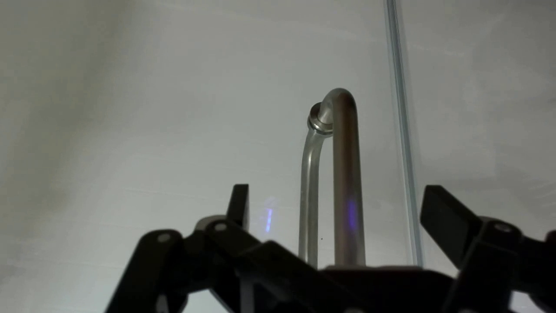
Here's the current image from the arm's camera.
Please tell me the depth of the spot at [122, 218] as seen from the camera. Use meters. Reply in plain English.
Along the camera's viewing axis, the spot at [122, 218] is 0.852 m out.

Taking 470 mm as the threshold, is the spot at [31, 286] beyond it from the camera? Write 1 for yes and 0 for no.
1

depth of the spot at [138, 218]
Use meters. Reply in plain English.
Along the camera's viewing axis, the spot at [138, 218] is 0.857 m out.

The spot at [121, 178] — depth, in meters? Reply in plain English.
The estimated depth of the spot at [121, 178] from the camera is 0.886 m.

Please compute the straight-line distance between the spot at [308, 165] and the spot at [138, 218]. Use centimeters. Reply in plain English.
From the spot at [308, 165] to the spot at [138, 218] it is 68.3 cm.

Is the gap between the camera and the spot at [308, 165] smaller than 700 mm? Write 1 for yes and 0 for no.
1

